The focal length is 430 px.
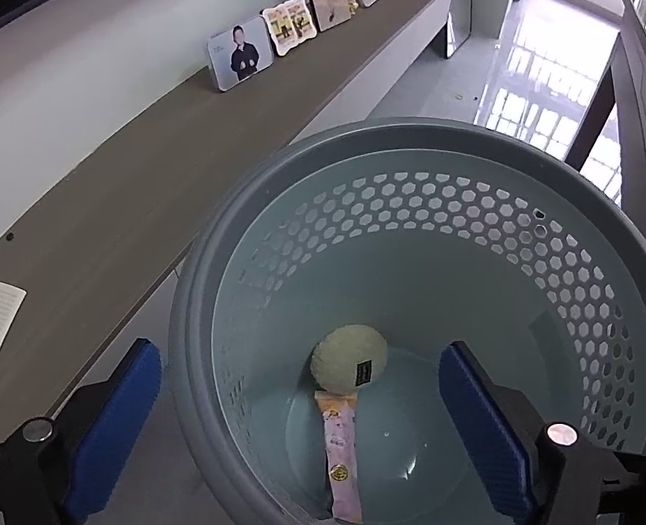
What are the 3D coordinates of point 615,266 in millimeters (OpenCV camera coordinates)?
(181, 6, 219)

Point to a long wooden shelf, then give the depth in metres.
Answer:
[133, 198], 0.642 metres

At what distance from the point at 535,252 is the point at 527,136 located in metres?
1.421

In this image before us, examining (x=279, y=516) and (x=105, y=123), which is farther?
(x=105, y=123)

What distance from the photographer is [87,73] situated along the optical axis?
0.609 m

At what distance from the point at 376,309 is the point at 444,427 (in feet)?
0.446

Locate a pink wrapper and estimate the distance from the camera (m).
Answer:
[343, 453], 0.344 m

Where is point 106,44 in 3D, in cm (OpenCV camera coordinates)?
(-38.0, -37.9, 61.2)

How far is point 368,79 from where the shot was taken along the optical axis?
99.6 cm

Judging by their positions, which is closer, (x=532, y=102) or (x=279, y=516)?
(x=279, y=516)

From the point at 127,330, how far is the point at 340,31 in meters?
0.915

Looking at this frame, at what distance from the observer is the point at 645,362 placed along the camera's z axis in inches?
7.29

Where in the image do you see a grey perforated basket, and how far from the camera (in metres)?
(641,268), 0.199 metres

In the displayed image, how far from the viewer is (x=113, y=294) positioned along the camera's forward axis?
1.778ft

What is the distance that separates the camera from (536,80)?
1.740 m

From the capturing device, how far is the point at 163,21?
27.53 inches

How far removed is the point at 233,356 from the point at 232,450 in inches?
3.24

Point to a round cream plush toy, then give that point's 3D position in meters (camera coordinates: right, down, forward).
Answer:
(348, 360), at (0.023, 0.089, 0.382)

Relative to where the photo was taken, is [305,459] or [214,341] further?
[305,459]

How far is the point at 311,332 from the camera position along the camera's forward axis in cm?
35.9

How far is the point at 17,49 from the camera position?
1.523 ft
